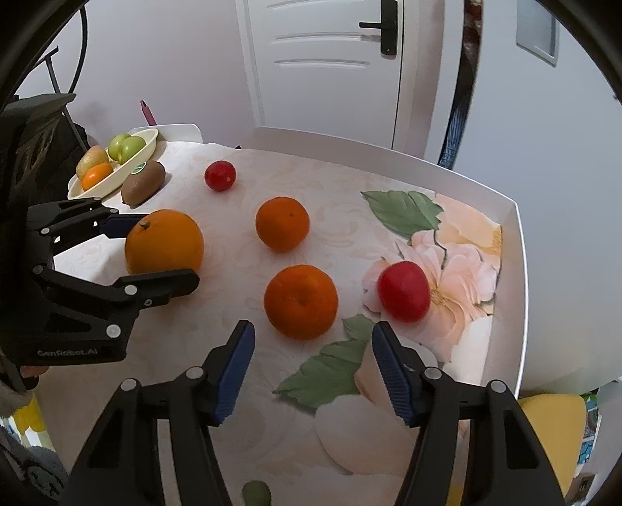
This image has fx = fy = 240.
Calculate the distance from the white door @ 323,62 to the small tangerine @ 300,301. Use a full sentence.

The actual distance between the white door @ 323,62 and the small tangerine @ 300,301 is close to 1129 mm.

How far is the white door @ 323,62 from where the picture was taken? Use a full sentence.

Judging by eye, the white door @ 323,62 is 772 mm from the camera.

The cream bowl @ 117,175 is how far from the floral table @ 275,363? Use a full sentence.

The direct distance between the floral table @ 275,363 and the cream bowl @ 117,175 works out to 324 mm.

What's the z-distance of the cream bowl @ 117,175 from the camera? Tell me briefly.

The cream bowl @ 117,175 sits 229 mm from the camera.

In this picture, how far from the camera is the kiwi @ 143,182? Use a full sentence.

Seen from the camera, the kiwi @ 143,182 lies at a depth of 203 mm.

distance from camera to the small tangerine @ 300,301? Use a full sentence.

Relative to the camera, the small tangerine @ 300,301 sits at a depth of 110 mm.

